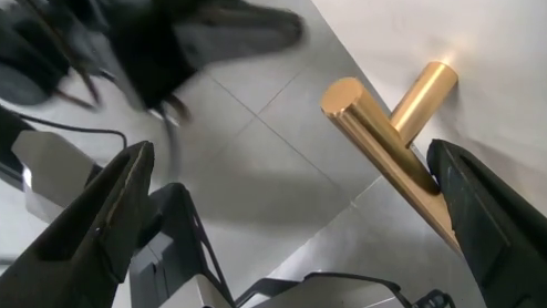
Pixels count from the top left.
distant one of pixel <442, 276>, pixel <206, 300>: pixel <442, 276>
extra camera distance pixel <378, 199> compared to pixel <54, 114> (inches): 12
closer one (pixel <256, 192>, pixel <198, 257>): pixel <198, 257>
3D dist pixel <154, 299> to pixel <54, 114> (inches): 13
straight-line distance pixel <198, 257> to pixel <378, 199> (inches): 20
